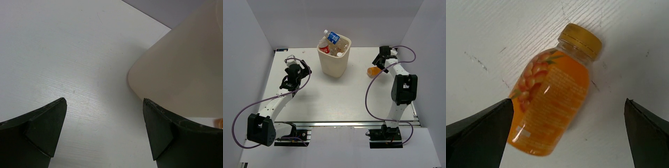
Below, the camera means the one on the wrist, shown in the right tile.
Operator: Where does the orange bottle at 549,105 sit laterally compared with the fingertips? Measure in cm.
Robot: 1.7 left
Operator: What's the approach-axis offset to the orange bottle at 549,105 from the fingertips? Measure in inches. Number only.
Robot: 0.5
